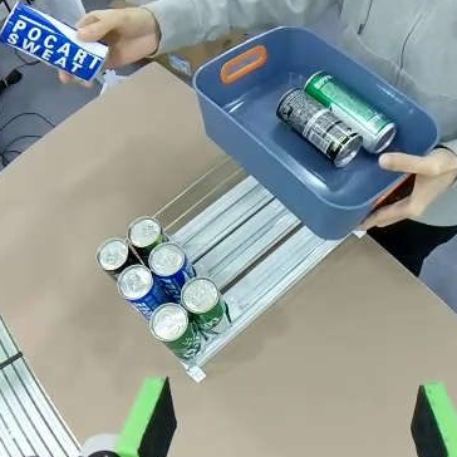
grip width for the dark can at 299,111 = 4.7 cm
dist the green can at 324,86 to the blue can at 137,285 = 36.8 cm
